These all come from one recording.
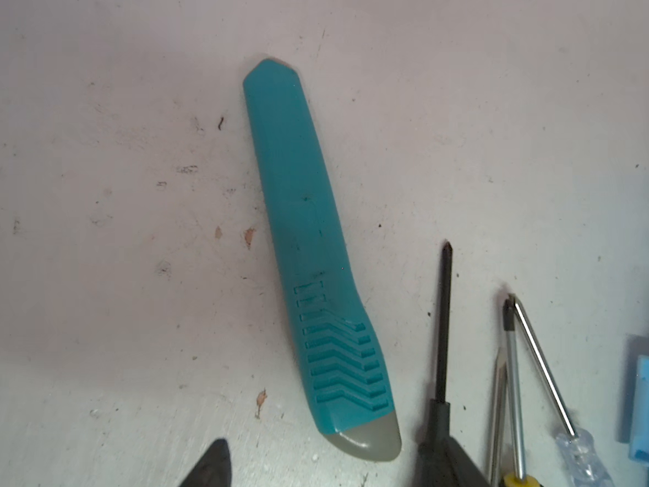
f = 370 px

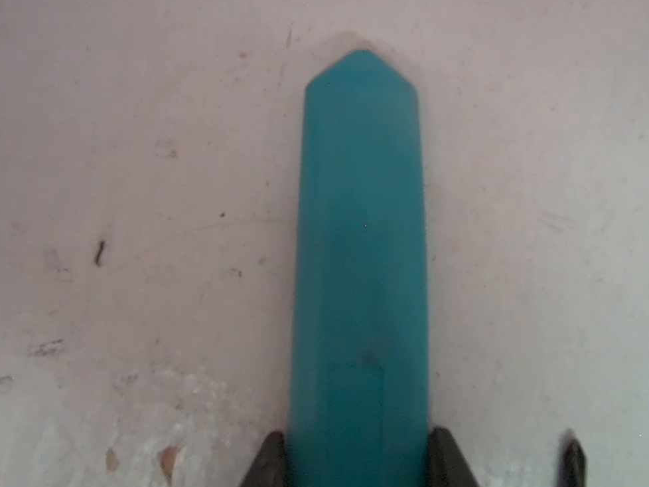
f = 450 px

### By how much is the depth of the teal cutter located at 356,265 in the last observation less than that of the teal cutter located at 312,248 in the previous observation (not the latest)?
6.1 centimeters

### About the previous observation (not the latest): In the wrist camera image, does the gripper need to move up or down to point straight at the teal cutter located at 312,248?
up

